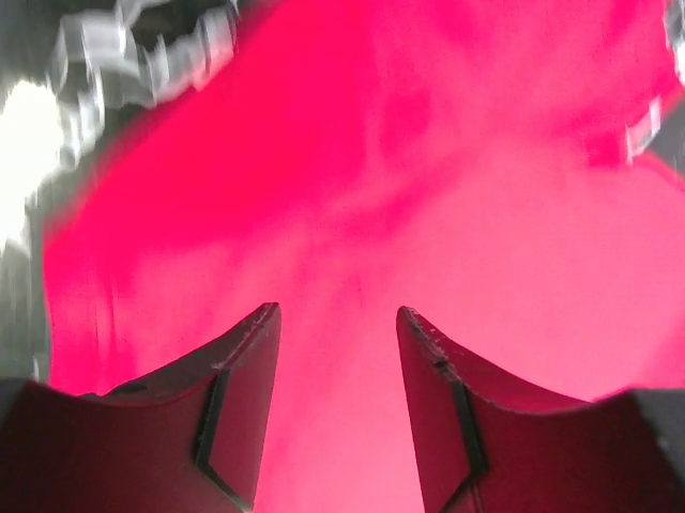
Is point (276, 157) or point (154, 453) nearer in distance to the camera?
point (154, 453)

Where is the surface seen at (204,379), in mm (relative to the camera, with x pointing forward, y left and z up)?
(79, 27, -23)

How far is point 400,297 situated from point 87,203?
15.9 centimetres

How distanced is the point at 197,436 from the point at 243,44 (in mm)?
140

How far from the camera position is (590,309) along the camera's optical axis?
1.091 feet

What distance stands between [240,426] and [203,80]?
4.85 inches

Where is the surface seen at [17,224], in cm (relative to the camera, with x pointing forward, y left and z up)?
(14.6, 11.6, 1.3)

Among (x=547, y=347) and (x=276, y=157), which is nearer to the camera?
(x=276, y=157)

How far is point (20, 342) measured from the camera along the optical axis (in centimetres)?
16.2

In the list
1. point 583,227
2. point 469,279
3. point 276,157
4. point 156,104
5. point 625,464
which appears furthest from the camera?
point 583,227

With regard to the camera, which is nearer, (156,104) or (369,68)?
(156,104)

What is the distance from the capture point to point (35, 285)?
0.156 m

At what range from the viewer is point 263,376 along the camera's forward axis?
117mm

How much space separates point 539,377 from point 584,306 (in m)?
0.067

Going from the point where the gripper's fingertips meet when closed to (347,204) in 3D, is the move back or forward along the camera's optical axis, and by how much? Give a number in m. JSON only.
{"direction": "forward", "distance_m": 0.054}

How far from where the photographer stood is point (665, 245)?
1.123 ft

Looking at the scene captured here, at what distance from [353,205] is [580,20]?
15.2 cm

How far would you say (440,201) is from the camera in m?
0.228

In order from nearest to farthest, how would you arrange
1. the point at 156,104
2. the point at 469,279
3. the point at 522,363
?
the point at 156,104
the point at 469,279
the point at 522,363

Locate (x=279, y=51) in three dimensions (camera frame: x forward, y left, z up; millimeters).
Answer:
(160, 25, 81)

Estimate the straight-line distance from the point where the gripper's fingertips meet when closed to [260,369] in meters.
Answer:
0.044

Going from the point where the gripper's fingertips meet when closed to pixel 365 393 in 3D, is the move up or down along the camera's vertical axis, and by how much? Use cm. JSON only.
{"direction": "down", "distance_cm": 6.2}

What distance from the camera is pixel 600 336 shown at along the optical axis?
13.94 inches

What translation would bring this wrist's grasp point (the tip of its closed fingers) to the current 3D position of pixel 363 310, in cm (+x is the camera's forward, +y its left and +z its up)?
(8.0, -1.2, -0.8)

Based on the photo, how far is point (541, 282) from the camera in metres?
0.293

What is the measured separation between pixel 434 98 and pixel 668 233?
26.6 centimetres

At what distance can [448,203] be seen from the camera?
23.1 centimetres
